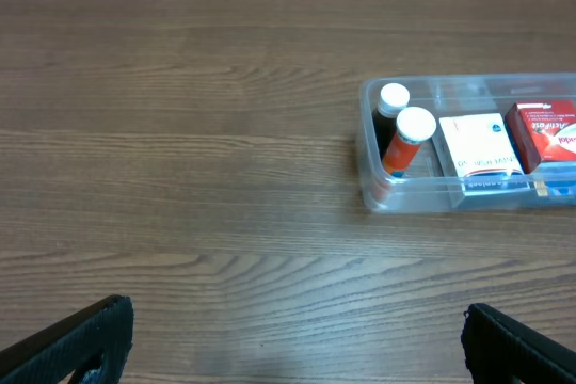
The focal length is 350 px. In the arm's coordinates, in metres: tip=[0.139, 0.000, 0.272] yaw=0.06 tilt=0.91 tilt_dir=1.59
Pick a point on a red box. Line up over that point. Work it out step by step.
Red box: at (547, 129)
Spot straight below the gripper: (281, 347)
Error right in the picture ≈ 0.300 m
Error up in the picture ≈ 0.227 m
Picture right, in the arm's axes = (cos(yaw), sin(yaw)) = (cos(0.06), sin(0.06)) = (0.998, 0.060)
Picture up, in the arm's axes = (-sin(yaw), cos(yaw)) = (-0.060, 0.998)
Move = error right × picture right + error up × picture up = 0.300 × (0.998, 0.060) + 0.227 × (-0.060, 0.998) = (0.286, 0.245) m
Target = tip + move = (0.139, 0.000) + (0.286, 0.245) = (0.425, 0.245) m
Length of the move = √(0.286² + 0.245²) = 0.377 m
Already lined up (within 0.02 m)? 0.377 ≥ 0.02, so no
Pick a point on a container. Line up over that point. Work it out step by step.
Container: at (458, 95)
Spot straight below the gripper: (281, 347)
Error right in the picture ≈ 0.198 m
Error up in the picture ≈ 0.267 m
Picture right, in the arm's axes = (cos(yaw), sin(yaw)) = (cos(0.06), sin(0.06)) = (0.998, 0.060)
Picture up, in the arm's axes = (-sin(yaw), cos(yaw)) = (-0.060, 0.998)
Move = error right × picture right + error up × picture up = 0.198 × (0.998, 0.060) + 0.267 × (-0.060, 0.998) = (0.182, 0.278) m
Target = tip + move = (0.139, 0.000) + (0.182, 0.278) = (0.321, 0.278) m
Length of the move = √(0.182² + 0.278²) = 0.332 m
Already lined up (within 0.02 m)? 0.332 ≥ 0.02, so no
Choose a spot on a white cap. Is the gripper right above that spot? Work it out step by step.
White cap: at (394, 101)
Spot straight below the gripper: (281, 347)
Error right in the picture ≈ 0.105 m
Error up in the picture ≈ 0.220 m
Picture right, in the arm's axes = (cos(yaw), sin(yaw)) = (cos(0.06), sin(0.06)) = (0.998, 0.060)
Picture up, in the arm's axes = (-sin(yaw), cos(yaw)) = (-0.060, 0.998)
Move = error right × picture right + error up × picture up = 0.105 × (0.998, 0.060) + 0.220 × (-0.060, 0.998) = (0.092, 0.226) m
Target = tip + move = (0.139, 0.000) + (0.092, 0.226) = (0.231, 0.226) m
Length of the move = √(0.092² + 0.226²) = 0.244 m
Lined up (within 0.02 m)? 0.244 ≥ 0.02, so no
